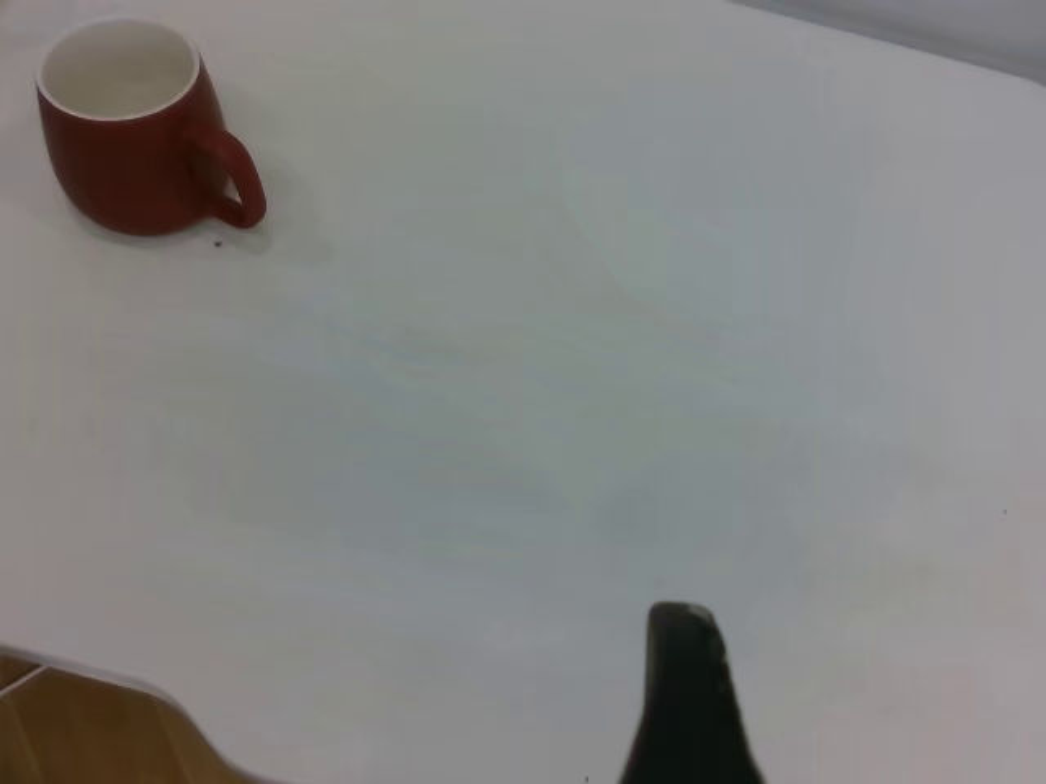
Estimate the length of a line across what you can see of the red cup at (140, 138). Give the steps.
Actual size ≈ 9.5 cm
Opposite edges: (57, 180), (217, 101)
Size in the image = √((217 - 57)² + (180 - 101)²) = 178 px
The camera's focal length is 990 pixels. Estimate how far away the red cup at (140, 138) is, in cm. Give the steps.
Depth = focal length · actual size / size in the image = 990 · 9.5 / 178 = 52.8 cm
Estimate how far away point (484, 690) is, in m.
0.46
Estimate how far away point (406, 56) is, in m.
0.66
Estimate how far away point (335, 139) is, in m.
0.62
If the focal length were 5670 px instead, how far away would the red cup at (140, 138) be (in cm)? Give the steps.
Depth = focal length · actual size / size in the image = 5670 · 9.5 / 178 = 302.6 cm
